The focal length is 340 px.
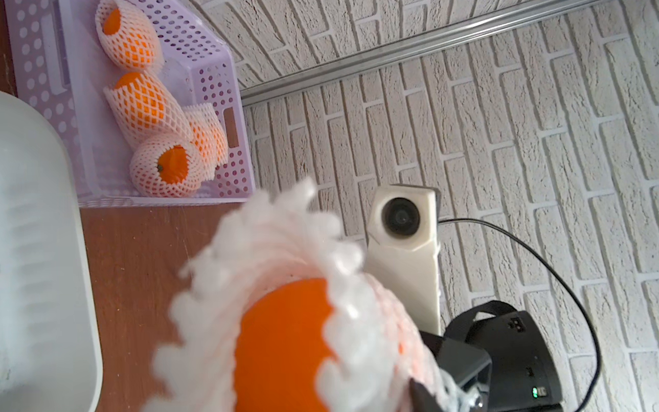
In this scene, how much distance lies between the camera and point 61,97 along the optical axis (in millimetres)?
277

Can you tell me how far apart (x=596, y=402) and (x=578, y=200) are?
33.3 cm

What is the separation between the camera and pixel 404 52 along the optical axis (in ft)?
2.425

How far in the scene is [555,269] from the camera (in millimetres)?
664

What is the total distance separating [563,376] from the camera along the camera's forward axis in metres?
0.645

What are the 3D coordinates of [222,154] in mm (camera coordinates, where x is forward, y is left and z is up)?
(546, 174, 78)

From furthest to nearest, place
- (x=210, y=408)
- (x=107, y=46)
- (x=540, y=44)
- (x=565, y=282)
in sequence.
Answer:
(x=540, y=44), (x=565, y=282), (x=107, y=46), (x=210, y=408)

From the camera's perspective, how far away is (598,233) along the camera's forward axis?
0.653 meters

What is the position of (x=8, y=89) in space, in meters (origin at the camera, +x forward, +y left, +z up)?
(0.291, 0.288, 0.098)

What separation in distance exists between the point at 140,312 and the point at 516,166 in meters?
0.683

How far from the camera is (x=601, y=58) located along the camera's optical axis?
26.58 inches

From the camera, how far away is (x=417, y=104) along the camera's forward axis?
745mm

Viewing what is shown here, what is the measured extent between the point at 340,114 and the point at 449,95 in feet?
0.758

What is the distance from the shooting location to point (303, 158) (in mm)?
791

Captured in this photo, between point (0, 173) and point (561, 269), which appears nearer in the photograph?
point (0, 173)

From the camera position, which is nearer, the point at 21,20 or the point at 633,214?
the point at 21,20

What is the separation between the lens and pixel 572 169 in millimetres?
670

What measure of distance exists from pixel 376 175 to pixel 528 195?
0.963ft

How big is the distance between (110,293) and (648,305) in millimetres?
833

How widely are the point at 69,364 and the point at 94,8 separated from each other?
375mm

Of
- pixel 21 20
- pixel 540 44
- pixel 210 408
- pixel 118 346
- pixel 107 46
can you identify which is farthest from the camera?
pixel 540 44

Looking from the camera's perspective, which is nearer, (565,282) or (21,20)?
(21,20)

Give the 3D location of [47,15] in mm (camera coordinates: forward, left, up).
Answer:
(282, 245, 155)
